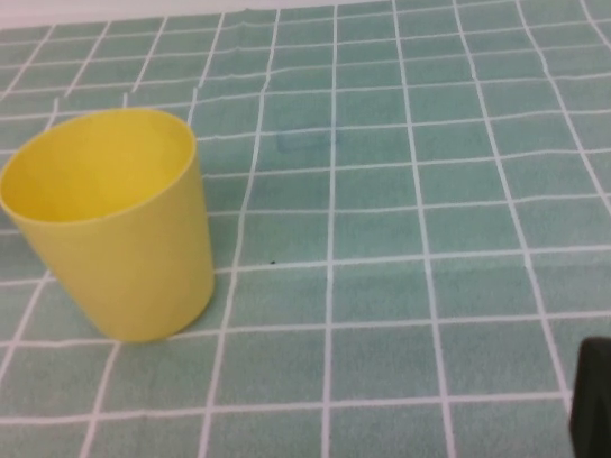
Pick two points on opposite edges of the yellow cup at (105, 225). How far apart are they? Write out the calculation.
Real size ≈ 10.2 cm
Edges: (89, 114), (122, 340)
Size in the image = sqrt((122 - 89)^2 + (340 - 114)^2) = 228 px
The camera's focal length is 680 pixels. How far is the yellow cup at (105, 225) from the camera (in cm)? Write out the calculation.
Depth = focal length * real size / size in the image = 680 * 10.2 / 228 = 30.4 cm
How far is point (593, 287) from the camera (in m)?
0.322
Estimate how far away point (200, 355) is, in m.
0.306
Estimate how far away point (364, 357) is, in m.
0.300
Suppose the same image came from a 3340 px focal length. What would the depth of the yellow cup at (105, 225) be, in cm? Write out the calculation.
Depth = focal length * real size / size in the image = 3340 * 10.2 / 228 = 149.4 cm
